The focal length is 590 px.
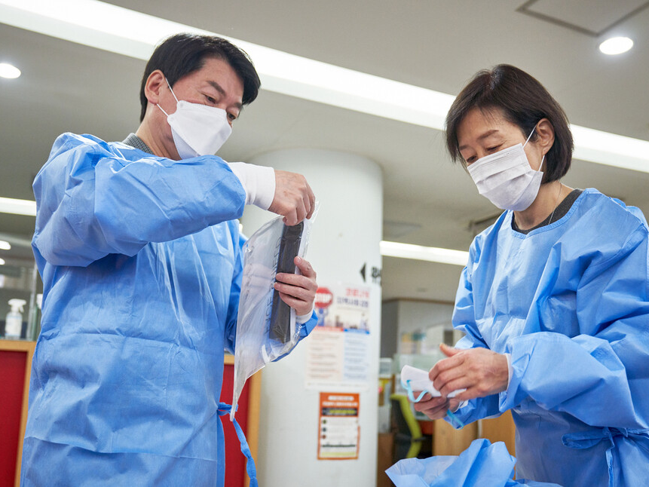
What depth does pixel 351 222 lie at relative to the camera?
428cm

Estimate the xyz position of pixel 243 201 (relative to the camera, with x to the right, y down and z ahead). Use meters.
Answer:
(-0.13, -0.07, 0.99)

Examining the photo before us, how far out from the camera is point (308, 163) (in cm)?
428

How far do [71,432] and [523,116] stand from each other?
1067 mm

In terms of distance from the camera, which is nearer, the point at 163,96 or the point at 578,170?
the point at 163,96

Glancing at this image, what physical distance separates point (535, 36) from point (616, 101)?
3.18ft

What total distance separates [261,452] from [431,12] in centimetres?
294

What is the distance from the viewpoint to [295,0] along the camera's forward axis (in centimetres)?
258

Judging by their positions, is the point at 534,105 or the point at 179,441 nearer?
the point at 179,441

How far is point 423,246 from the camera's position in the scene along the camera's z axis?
7.38m

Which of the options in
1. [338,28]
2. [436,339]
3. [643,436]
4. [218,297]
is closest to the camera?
[643,436]

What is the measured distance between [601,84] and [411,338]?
858 cm

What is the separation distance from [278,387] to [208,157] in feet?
10.4

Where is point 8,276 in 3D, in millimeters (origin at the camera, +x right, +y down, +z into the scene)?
(-3613, 375, 6868)

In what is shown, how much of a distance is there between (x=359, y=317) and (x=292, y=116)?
147cm

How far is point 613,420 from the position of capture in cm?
92

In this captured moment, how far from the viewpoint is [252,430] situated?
355 cm

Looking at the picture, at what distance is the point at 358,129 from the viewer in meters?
3.88

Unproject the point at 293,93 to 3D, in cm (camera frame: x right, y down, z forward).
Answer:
(-17, -84, 334)

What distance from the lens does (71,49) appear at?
3.00 m

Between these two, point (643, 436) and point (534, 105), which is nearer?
point (643, 436)

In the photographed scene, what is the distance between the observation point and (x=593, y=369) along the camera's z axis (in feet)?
2.95

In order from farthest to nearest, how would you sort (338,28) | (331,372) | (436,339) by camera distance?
(436,339)
(331,372)
(338,28)
